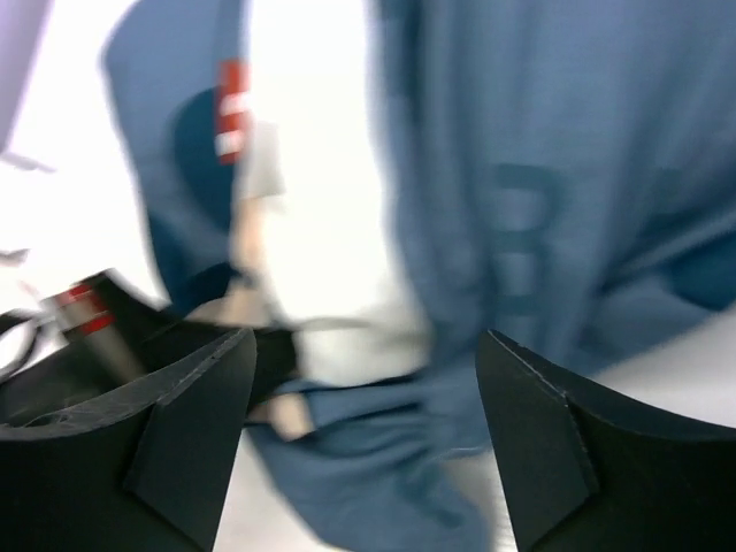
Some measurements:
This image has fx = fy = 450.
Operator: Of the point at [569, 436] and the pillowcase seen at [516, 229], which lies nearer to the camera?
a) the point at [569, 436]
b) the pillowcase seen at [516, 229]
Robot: a) the point at [569, 436]
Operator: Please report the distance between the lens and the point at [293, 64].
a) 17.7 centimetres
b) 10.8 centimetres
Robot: a) 17.7 centimetres
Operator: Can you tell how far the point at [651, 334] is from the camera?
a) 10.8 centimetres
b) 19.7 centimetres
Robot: b) 19.7 centimetres
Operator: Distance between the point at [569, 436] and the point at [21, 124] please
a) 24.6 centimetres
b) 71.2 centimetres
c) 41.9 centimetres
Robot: b) 71.2 centimetres
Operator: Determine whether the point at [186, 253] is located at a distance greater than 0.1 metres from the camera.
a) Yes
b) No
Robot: a) Yes
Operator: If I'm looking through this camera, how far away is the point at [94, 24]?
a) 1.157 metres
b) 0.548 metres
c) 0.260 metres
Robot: b) 0.548 metres
